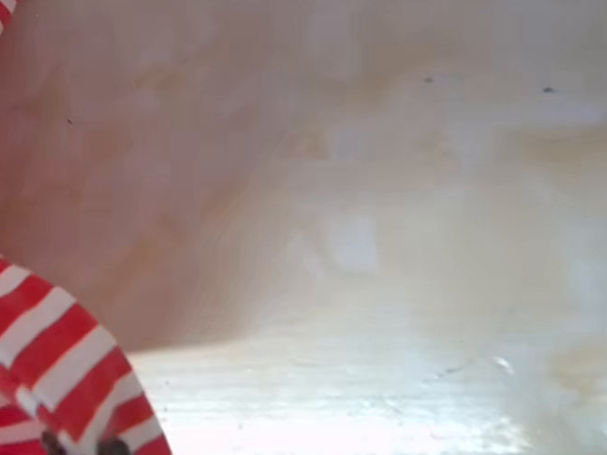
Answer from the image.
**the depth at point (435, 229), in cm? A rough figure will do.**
18 cm

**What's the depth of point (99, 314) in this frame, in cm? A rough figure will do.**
19 cm

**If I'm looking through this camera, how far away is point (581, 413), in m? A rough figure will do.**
0.18 m

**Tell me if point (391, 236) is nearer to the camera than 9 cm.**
no

